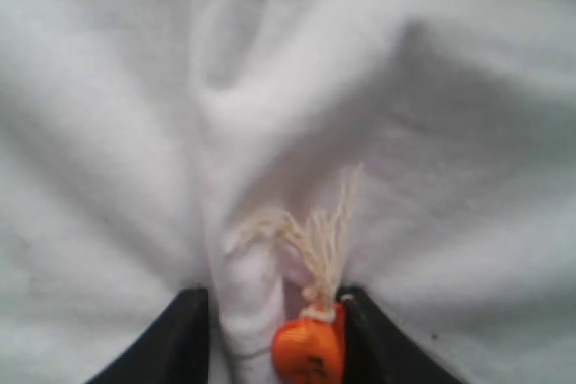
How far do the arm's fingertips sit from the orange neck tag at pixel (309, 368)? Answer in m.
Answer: 0.020 metres.
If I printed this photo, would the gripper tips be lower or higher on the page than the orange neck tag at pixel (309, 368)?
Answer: Higher.
